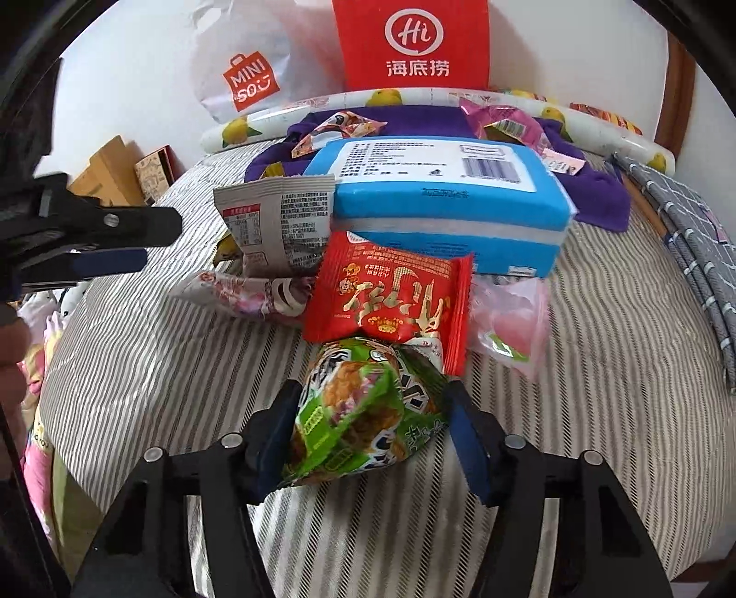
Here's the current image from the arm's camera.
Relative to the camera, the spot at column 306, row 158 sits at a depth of 0.235 m.
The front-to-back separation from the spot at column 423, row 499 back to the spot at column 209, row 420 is 0.028 m.
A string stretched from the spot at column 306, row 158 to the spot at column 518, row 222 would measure 0.201 m.
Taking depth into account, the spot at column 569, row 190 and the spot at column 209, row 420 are 0.303 m apart.
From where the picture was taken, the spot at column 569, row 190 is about 0.178 m away.
